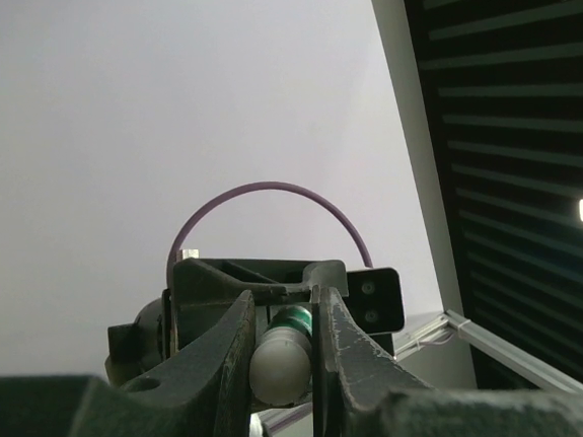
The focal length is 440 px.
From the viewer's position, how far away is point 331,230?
32.84 inches

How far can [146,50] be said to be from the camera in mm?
674

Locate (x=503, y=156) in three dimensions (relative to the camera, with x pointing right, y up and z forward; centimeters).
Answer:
(113.5, 33.1, 226.2)

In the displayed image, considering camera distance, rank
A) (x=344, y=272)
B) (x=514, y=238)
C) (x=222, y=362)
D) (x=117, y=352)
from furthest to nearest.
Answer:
(x=514, y=238)
(x=117, y=352)
(x=344, y=272)
(x=222, y=362)

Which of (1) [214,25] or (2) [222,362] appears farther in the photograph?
(1) [214,25]

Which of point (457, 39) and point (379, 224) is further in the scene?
point (457, 39)

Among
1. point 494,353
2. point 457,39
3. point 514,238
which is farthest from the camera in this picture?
point 514,238

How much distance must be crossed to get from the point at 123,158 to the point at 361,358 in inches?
26.65

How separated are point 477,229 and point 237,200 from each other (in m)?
2.255

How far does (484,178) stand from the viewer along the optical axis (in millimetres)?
2447

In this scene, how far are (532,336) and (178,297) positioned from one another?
9.478 feet

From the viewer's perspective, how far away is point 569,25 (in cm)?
169.4

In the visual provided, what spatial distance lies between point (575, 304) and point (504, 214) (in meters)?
0.593

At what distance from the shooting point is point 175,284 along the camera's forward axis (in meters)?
0.204

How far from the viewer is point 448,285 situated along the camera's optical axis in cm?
296.4

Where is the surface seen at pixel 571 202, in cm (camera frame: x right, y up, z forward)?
(135.2, 7.9, 201.5)

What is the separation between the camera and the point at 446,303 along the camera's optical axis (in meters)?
2.994

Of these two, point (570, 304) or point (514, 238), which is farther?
point (514, 238)

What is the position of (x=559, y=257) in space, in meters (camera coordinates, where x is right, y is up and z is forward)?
(1.405, -0.202, 2.192)

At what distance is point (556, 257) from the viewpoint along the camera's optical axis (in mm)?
2209

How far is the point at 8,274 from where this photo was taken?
0.673m

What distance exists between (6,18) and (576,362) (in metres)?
2.847

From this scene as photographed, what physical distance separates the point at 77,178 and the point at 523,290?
2526 millimetres
